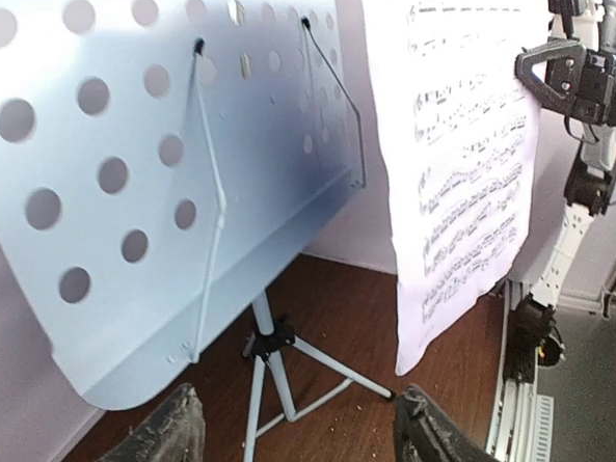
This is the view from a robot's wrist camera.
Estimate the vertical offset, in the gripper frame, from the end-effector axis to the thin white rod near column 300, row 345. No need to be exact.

down 24 cm

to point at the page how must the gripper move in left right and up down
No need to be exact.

right 8 cm / up 11 cm

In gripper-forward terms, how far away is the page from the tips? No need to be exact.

12 cm

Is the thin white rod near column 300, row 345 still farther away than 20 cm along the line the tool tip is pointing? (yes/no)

yes

